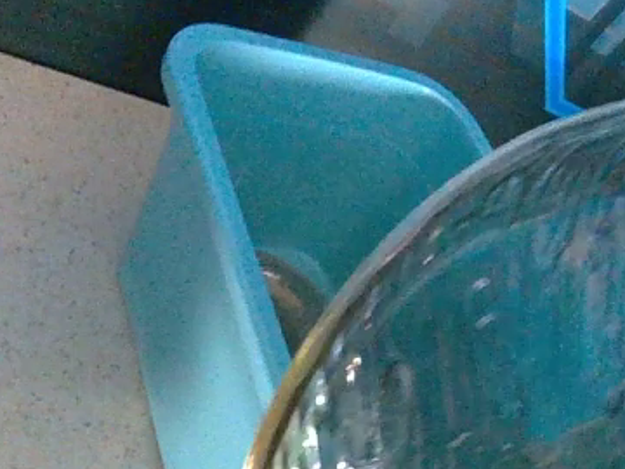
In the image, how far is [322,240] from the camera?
21.80 inches

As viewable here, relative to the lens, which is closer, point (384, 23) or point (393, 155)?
point (393, 155)

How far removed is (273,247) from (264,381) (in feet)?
0.95

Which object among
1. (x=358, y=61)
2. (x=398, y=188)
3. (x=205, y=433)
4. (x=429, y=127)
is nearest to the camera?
(x=205, y=433)

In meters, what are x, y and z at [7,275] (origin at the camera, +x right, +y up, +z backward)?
(-0.194, -0.026, -0.436)

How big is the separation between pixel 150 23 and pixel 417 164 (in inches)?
9.48

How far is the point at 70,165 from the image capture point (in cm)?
51.5

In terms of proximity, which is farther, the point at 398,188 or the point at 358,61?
the point at 398,188

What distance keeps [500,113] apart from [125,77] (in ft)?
1.14

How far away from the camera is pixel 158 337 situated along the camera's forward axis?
0.40m

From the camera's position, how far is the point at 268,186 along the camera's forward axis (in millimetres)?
488

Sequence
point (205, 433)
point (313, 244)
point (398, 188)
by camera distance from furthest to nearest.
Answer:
point (313, 244) → point (398, 188) → point (205, 433)

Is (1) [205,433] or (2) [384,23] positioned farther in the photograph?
(2) [384,23]

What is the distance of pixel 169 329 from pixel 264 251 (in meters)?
0.17

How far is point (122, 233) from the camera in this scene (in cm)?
50.0

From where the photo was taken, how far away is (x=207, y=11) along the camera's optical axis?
0.55m

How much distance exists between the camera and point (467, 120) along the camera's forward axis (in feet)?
1.54

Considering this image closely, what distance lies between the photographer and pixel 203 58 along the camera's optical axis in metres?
0.37

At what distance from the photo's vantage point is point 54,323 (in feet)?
1.41

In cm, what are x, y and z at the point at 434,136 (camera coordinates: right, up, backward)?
(8.6, 6.8, -47.8)

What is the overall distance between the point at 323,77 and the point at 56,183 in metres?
0.21

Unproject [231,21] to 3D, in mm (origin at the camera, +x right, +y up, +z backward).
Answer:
(-64, 168, -560)

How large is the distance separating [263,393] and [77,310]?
0.23m
